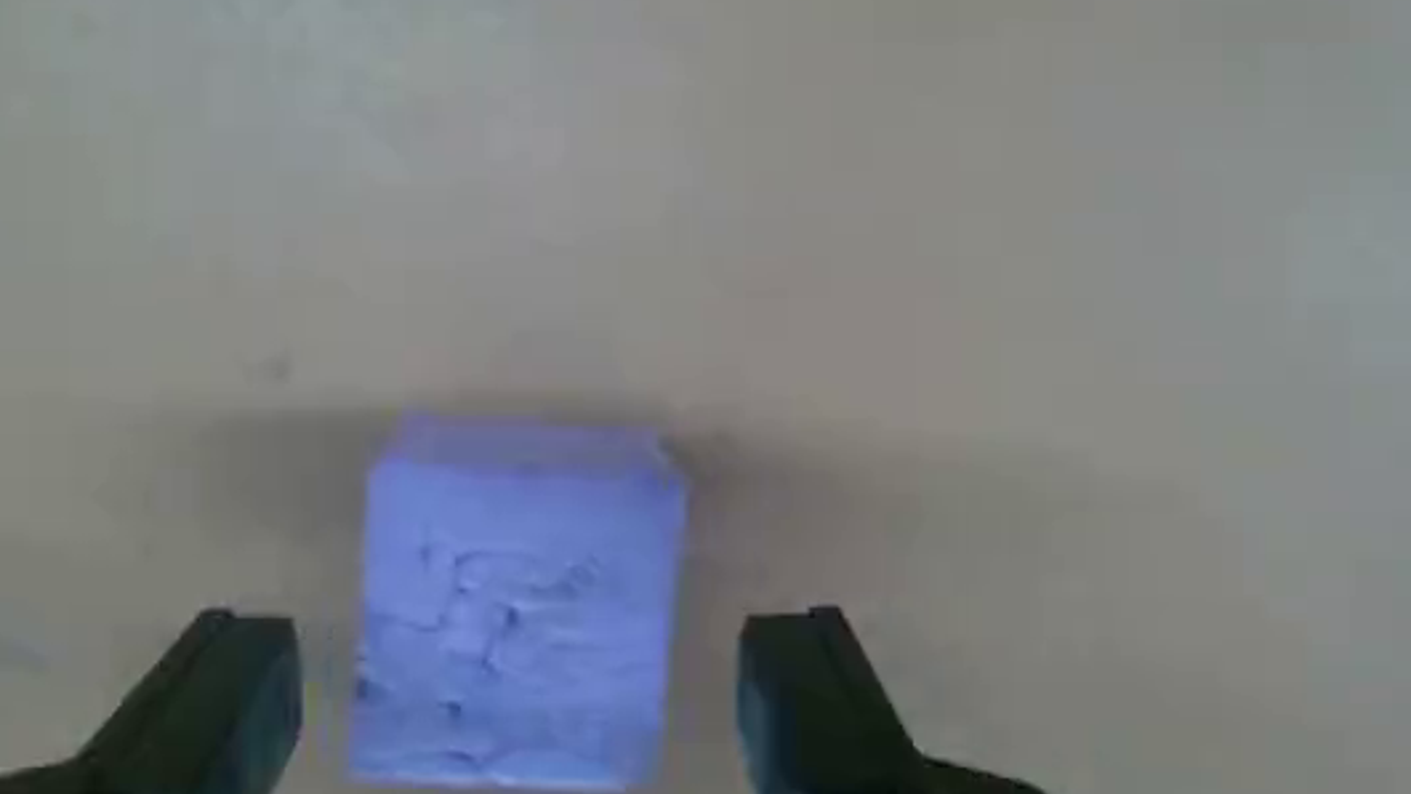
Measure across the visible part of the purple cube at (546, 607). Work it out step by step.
Physical size ~ 5.4 cm
Opposite edges: (366, 596), (672, 616)
Size in the image = sqrt((672 - 366)**2 + (616 - 596)**2) = 307 px
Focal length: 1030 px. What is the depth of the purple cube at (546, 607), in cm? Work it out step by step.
Depth = focal length * physical size / size in the image = 1030 * 5.4 / 307 = 18.1 cm
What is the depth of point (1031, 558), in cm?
25.2
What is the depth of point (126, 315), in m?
0.238
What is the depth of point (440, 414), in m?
0.243
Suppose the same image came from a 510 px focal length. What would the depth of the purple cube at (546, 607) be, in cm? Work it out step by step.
Depth = focal length * physical size / size in the image = 510 * 5.4 / 307 = 9.0 cm
